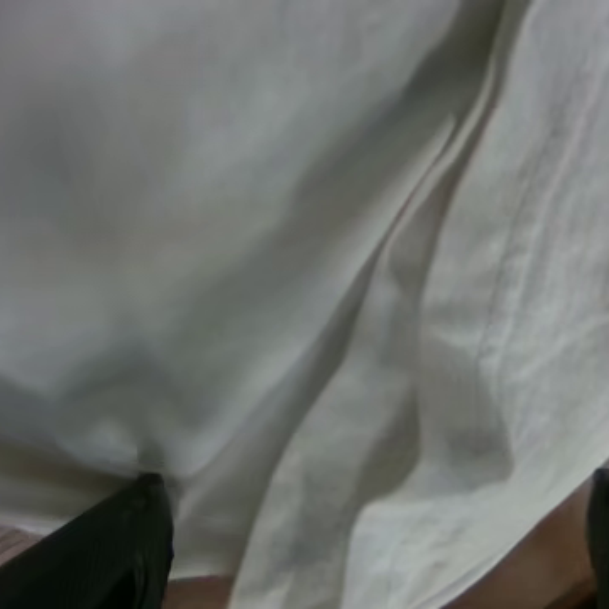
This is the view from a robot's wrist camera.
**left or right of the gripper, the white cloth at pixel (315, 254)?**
Pretty sure it's left.

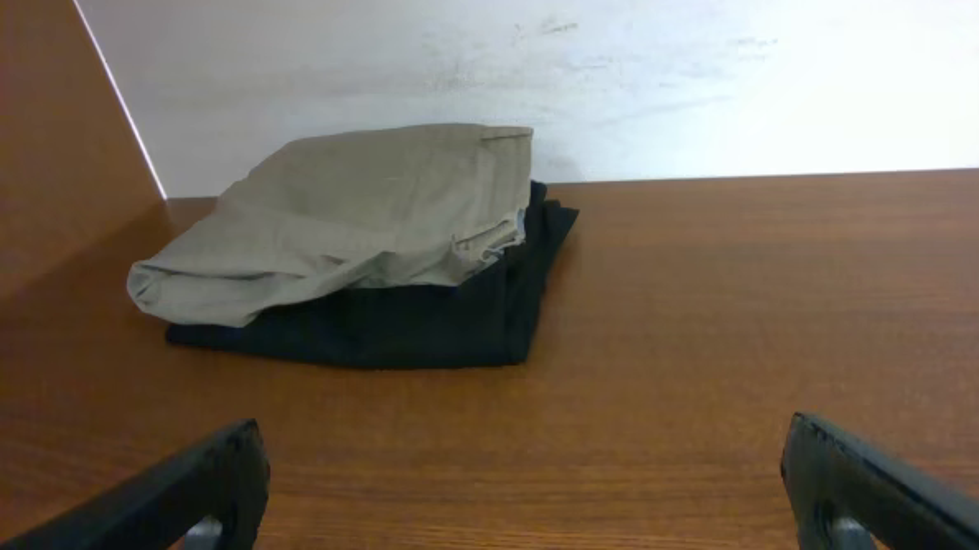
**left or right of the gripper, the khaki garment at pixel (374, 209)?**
Pretty sure it's left.

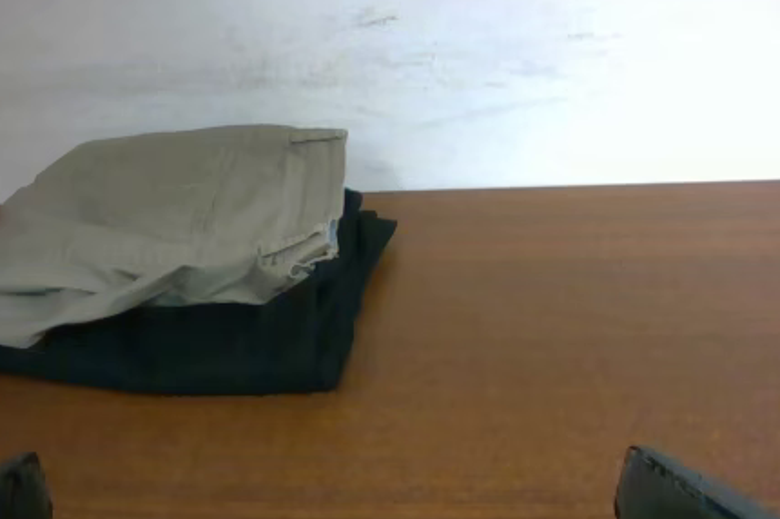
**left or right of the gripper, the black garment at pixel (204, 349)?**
Pretty sure it's left.

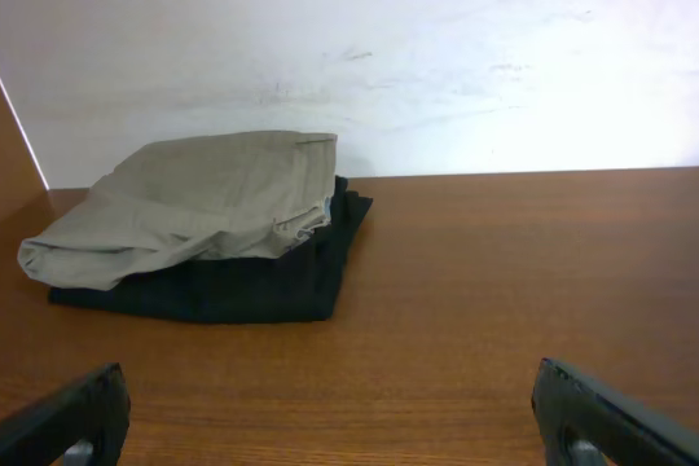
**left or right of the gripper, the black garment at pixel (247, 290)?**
Pretty sure it's left.

